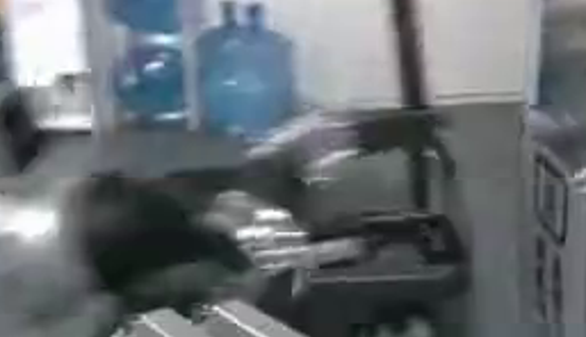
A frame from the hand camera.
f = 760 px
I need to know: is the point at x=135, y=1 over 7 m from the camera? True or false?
false
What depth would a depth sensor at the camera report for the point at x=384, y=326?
1.17 m
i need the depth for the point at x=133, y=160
2.62 m
